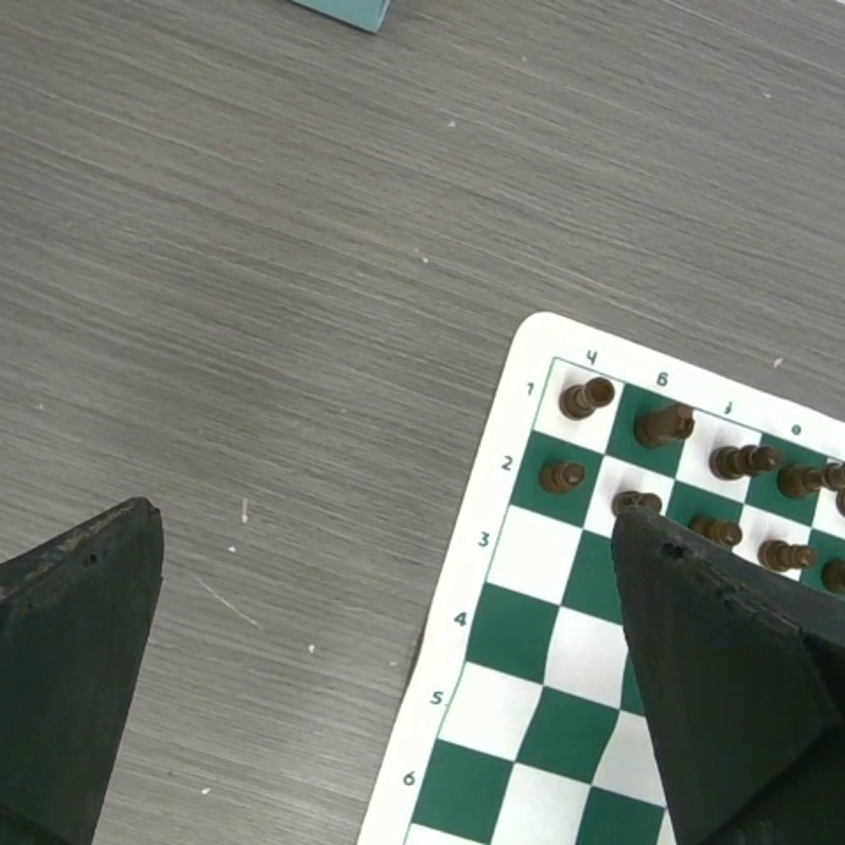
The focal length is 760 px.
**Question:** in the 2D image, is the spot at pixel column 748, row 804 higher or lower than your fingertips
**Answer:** lower

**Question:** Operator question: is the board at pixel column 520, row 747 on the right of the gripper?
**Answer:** yes

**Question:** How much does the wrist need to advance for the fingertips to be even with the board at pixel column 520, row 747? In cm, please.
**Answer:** 2.5 cm

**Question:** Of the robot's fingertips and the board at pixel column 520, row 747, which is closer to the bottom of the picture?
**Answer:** the board at pixel column 520, row 747

